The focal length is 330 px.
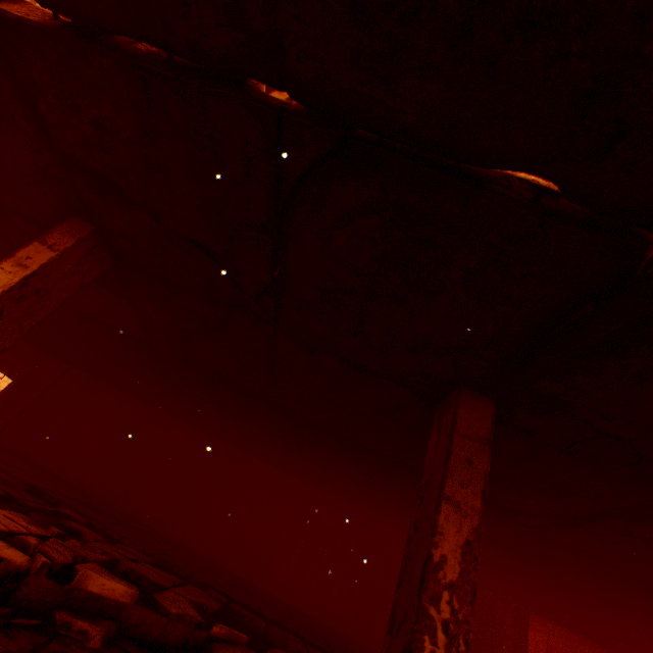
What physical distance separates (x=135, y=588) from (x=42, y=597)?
62cm

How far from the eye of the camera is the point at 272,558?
8641mm

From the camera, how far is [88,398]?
33.7 feet

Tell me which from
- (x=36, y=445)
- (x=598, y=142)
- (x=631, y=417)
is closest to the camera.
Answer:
(x=598, y=142)

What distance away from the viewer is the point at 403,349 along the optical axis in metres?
3.51

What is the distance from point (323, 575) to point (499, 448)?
23.1 ft

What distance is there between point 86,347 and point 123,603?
7590 mm

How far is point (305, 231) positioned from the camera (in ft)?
9.27

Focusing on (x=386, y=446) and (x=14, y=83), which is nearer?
(x=14, y=83)

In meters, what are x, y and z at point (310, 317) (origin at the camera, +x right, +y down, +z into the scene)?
(-0.18, -0.10, 3.79)

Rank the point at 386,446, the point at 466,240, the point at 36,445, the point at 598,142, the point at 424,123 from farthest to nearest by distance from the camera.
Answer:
the point at 36,445 > the point at 386,446 > the point at 466,240 > the point at 424,123 > the point at 598,142

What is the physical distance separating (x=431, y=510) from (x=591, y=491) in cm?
280

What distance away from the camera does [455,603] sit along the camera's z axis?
2389 mm

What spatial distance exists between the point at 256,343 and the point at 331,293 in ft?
6.02

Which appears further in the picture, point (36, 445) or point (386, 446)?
point (36, 445)

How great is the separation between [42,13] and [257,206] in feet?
6.86

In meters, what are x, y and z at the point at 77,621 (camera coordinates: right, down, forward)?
(-1.73, 2.05, 2.27)

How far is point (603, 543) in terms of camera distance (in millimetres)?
4887

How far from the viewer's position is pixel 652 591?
213 inches

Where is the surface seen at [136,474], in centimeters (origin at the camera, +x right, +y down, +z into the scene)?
(-541, 422, 928)

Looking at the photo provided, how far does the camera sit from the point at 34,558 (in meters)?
2.33

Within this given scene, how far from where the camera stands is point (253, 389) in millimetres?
6074

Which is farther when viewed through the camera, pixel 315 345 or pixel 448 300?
pixel 315 345
